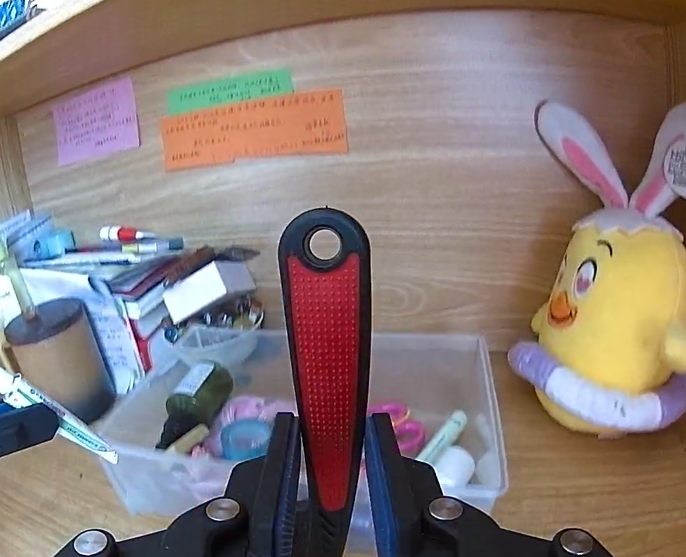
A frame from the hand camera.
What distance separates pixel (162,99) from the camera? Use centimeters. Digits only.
41.6

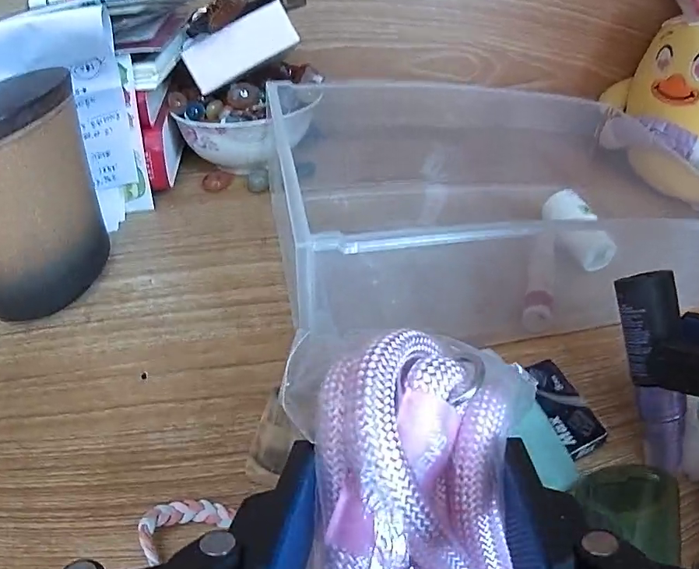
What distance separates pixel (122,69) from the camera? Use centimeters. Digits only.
23.6

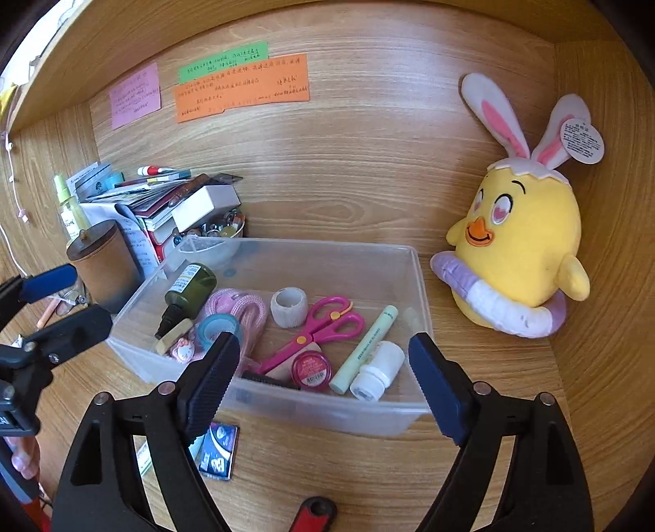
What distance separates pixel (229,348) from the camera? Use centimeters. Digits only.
9.8

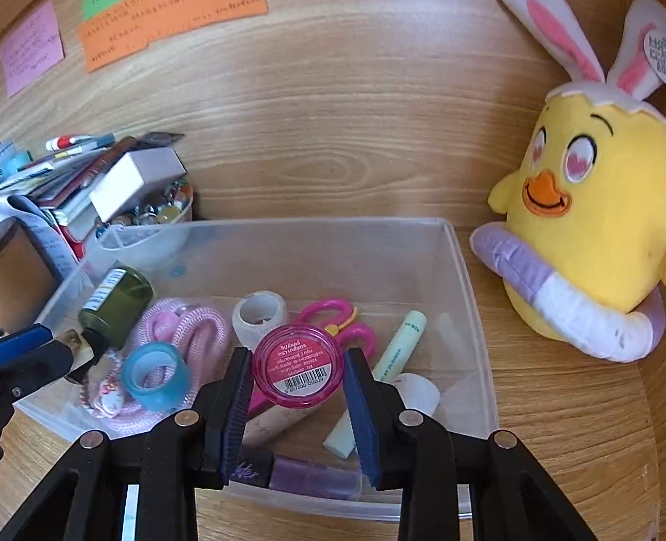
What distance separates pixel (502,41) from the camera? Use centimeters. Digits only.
17.9

